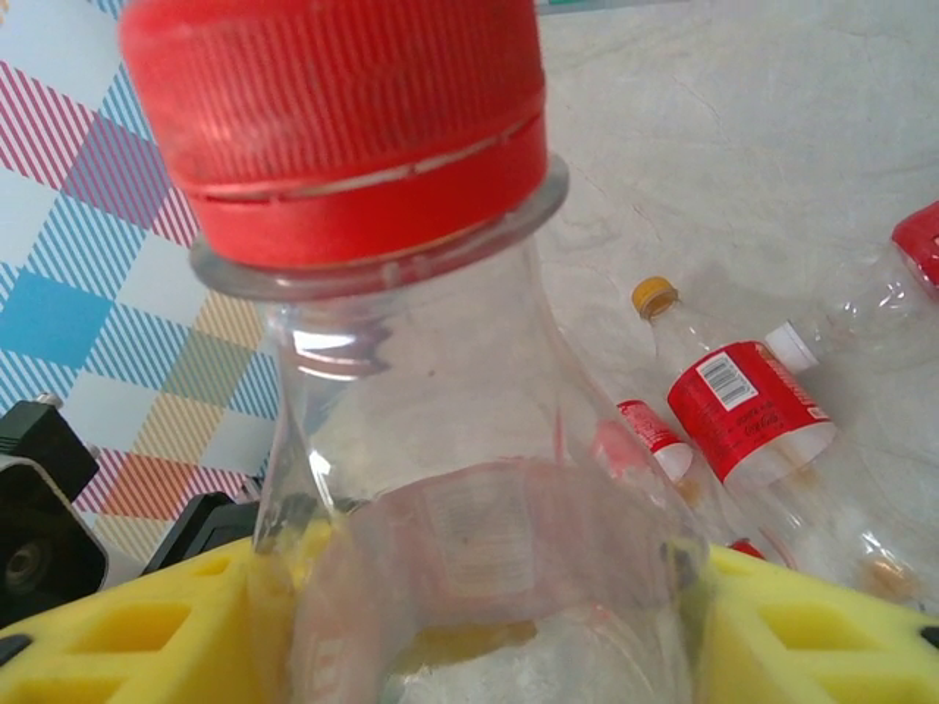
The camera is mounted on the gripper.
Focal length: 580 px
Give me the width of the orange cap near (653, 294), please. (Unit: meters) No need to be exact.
0.03 m.
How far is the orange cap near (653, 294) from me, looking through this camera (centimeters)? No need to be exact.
41 cm.
